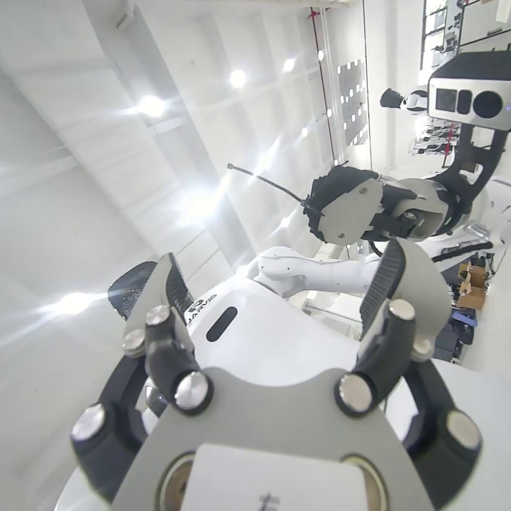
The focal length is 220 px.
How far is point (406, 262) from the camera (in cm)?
8.3
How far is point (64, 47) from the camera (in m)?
3.108
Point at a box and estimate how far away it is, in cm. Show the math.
Pixel: (472, 290)
Endpoints: (470, 308), (473, 266)
Span in the image = √((473 − 470)² + (308 − 266)²) = 42 px
Physical span ≈ 73.6 cm
Distance = focal length × physical span ÷ span in the image = 220 × 73.6 ÷ 42 = 385.5 cm
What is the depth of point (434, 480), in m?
0.053
